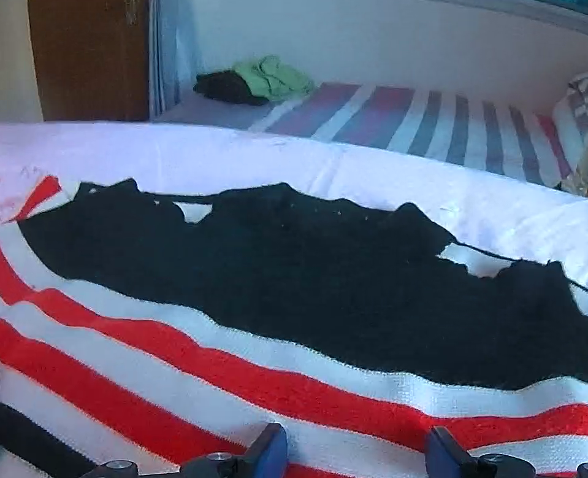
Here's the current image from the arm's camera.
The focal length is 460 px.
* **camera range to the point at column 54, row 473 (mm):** 134
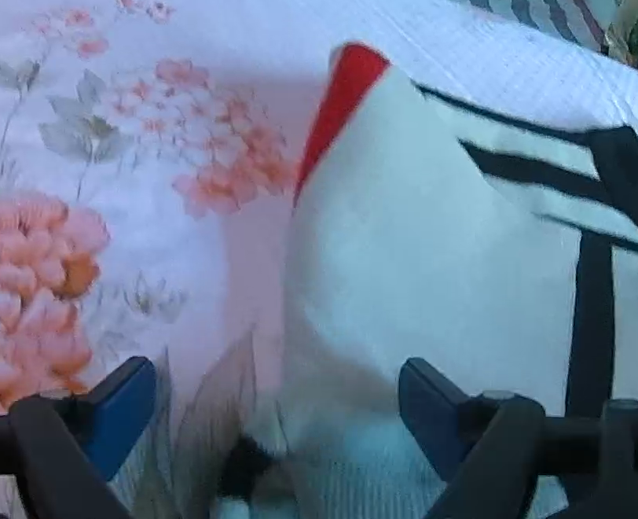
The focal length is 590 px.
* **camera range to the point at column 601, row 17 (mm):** 1158
